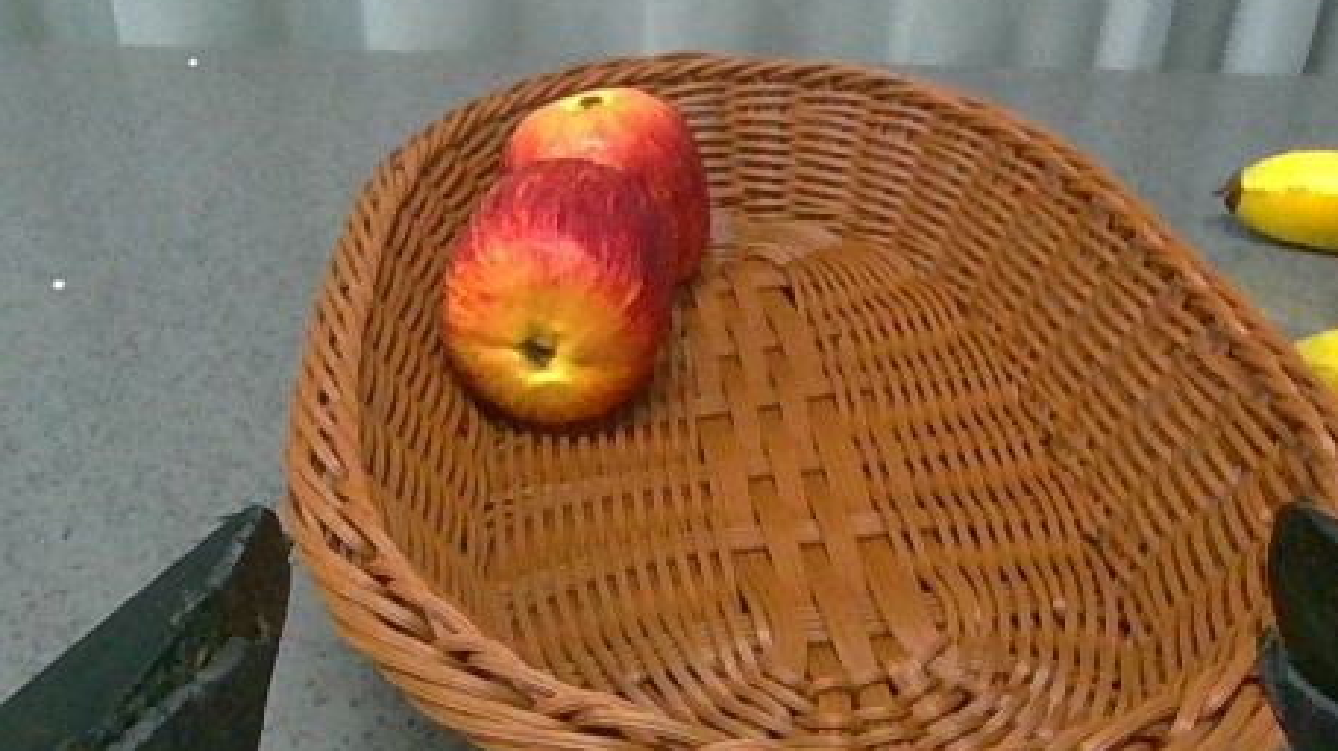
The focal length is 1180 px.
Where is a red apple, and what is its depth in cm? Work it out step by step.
Location: (617, 127)
Opposite edges: (540, 106), (709, 212)
Apparent span = √((709 - 540)² + (212 - 106)²) = 199 px
Actual span ≈ 6.5 cm
Depth = focal length · actual span / apparent span = 1180 · 6.5 / 199 = 38.5 cm
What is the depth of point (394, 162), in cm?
37.6
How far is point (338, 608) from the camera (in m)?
0.207
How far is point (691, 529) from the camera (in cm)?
30.8
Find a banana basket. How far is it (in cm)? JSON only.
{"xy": [884, 611], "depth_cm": 28.5}
